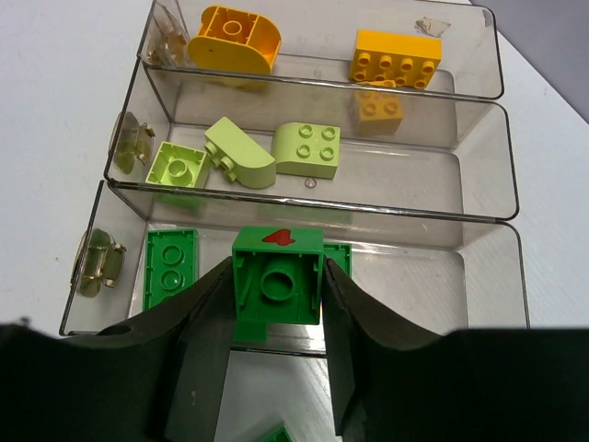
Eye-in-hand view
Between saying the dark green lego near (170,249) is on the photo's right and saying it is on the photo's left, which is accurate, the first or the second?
the second

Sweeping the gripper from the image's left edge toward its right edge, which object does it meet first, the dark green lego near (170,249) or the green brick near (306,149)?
the dark green lego

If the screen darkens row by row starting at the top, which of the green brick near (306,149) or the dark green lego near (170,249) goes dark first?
the green brick

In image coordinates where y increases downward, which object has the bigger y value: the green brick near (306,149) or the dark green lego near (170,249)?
the dark green lego

